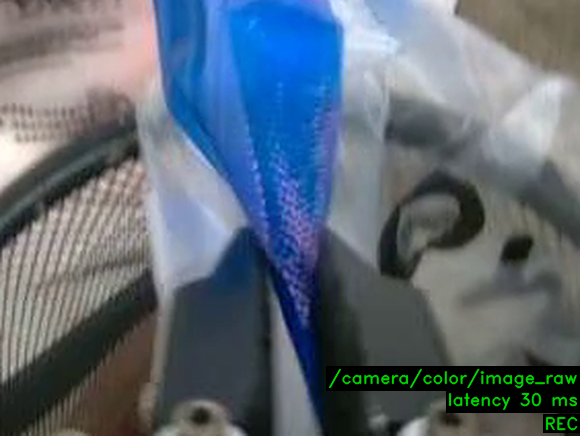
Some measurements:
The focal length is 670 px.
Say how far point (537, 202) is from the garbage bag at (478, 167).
1.4 centimeters
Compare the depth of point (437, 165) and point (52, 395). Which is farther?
point (52, 395)
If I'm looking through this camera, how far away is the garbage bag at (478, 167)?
15.2 centimeters
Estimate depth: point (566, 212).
15.1 centimeters
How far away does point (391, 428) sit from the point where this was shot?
9.2 centimeters
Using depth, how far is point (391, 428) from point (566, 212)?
7.8 centimeters
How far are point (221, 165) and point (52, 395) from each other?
43.9 centimeters
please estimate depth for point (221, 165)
12.9 centimeters
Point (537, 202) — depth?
15.2 centimeters
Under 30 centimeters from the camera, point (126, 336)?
no
